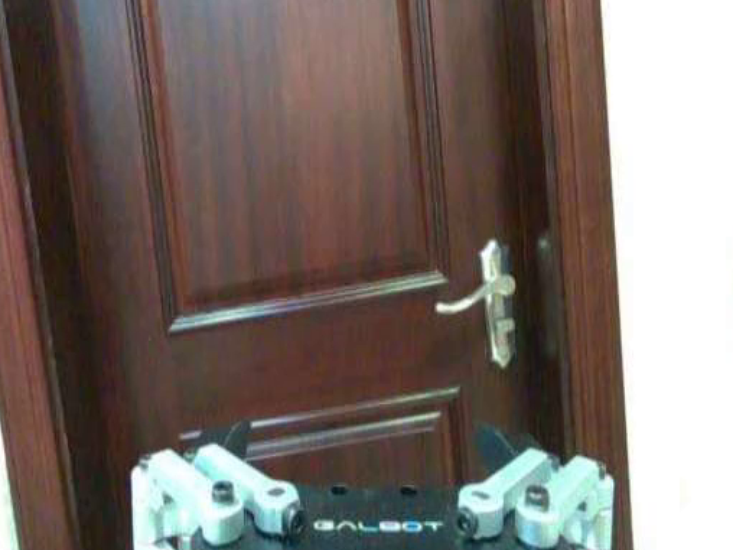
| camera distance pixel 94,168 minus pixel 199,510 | 57.1cm |
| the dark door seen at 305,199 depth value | 73.0cm |
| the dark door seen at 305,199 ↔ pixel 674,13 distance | 53.3cm |
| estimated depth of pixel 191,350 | 73.1cm |
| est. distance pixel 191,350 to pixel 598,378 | 59.2cm |
